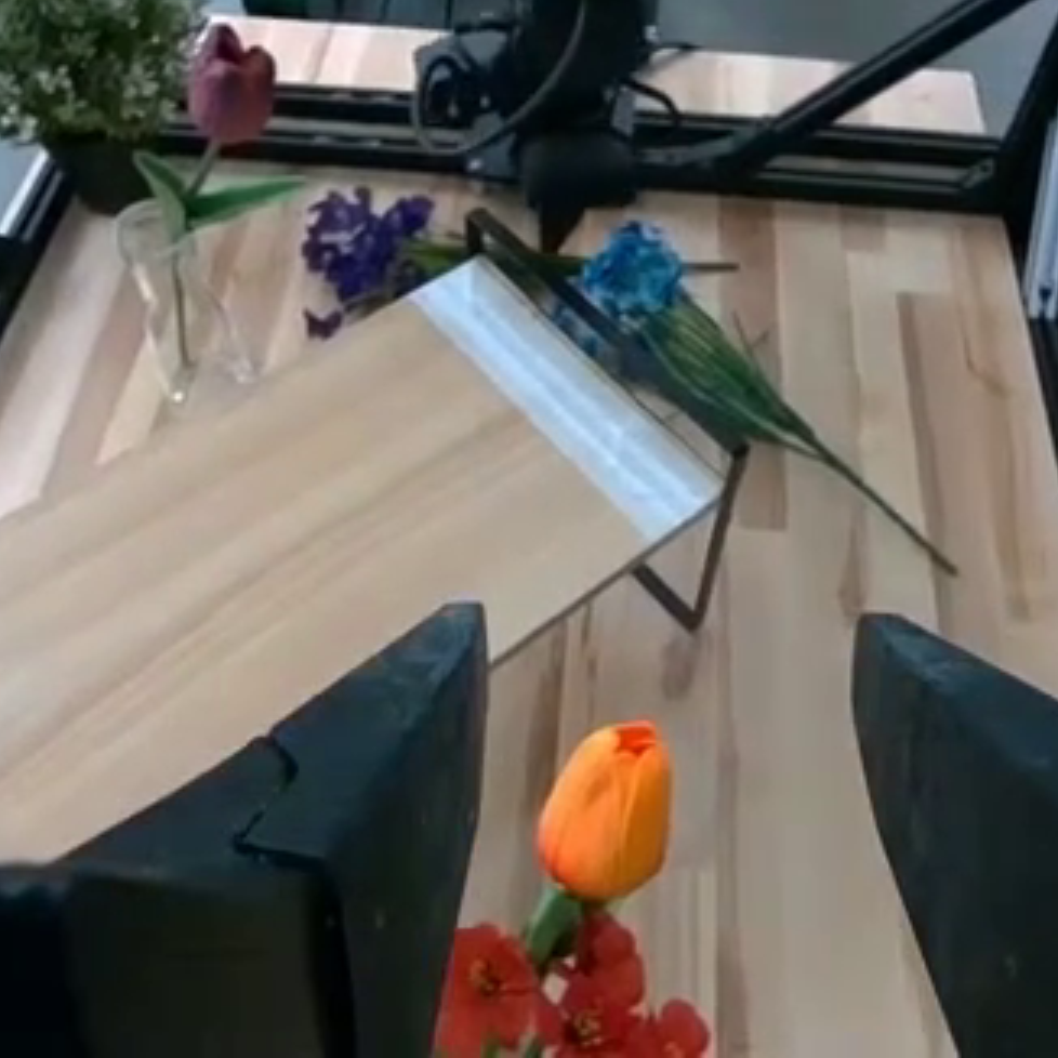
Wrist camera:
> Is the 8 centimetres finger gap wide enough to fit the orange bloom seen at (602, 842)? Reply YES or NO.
YES
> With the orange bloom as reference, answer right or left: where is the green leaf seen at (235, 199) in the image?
left
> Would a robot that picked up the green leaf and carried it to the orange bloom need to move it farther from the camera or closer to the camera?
closer
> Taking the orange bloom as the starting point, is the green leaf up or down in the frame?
up
